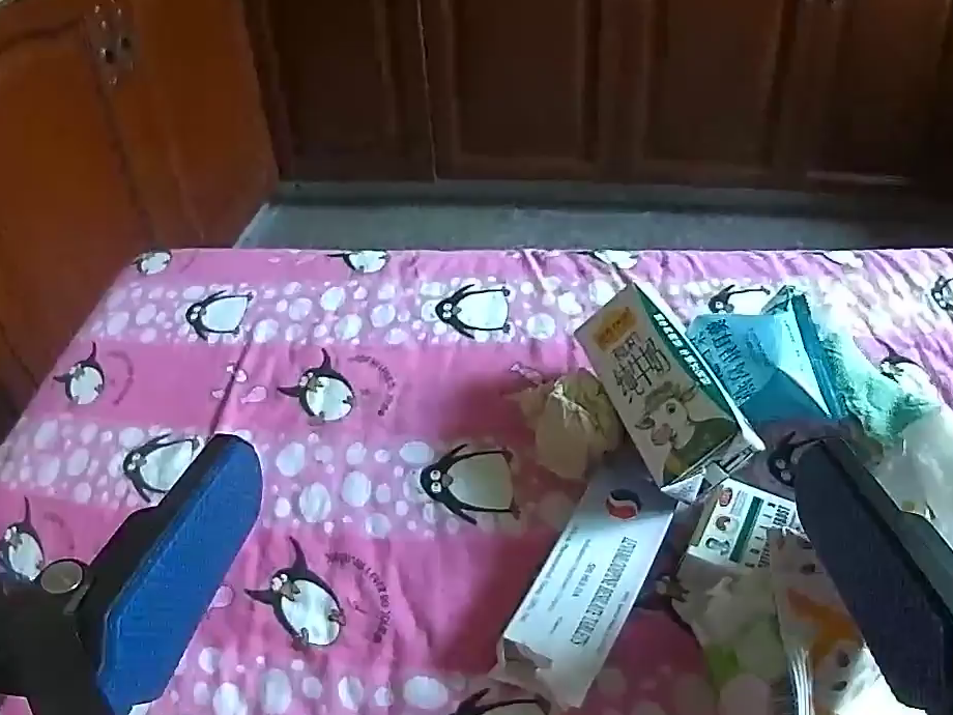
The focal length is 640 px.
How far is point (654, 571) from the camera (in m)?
0.289
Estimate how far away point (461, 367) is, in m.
0.400
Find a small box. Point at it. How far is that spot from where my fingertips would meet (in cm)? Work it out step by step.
Where the fingertips would meet: pixel (526, 439), depth ≈ 13.1 cm
Small box: pixel (690, 433), depth ≈ 28.5 cm
Forward = object depth - fingertip depth = 28.5 - 13.1 = 15.4 cm
Right of the fingertips ≈ 7.6 cm
Down from the fingertips ≈ 4.0 cm
Straight-line distance = √(forward² + right² + down²) = √(15.4² + 7.6² + 4.0²) = 17.6 cm
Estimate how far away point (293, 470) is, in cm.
33.6
